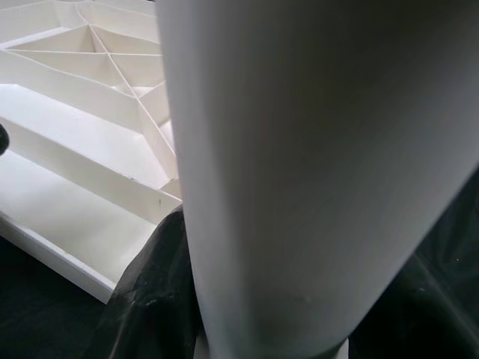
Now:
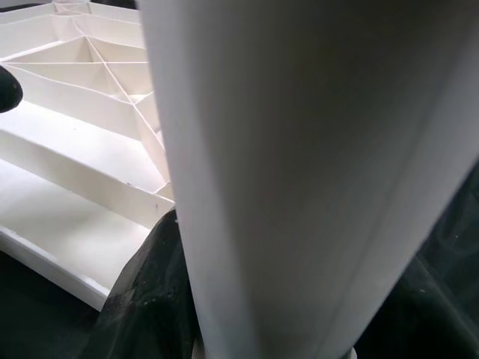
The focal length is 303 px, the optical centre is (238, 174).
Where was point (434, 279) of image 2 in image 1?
on the gripper
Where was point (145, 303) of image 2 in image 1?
on the gripper
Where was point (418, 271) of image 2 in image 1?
on the gripper
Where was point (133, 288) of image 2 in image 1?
on the gripper
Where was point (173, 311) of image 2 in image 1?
on the gripper
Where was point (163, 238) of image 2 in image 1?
on the gripper
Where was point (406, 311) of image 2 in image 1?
on the gripper
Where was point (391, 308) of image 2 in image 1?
on the gripper
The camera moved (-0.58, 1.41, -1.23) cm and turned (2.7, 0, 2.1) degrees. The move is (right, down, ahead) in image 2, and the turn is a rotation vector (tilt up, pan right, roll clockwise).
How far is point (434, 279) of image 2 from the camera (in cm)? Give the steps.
In image 1: it moves with the camera, so can't triangulate
Depth by eye ≈ 6.0 cm
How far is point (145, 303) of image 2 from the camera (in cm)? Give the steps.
In image 1: it moves with the camera, so can't triangulate
Depth by eye ≈ 5.5 cm
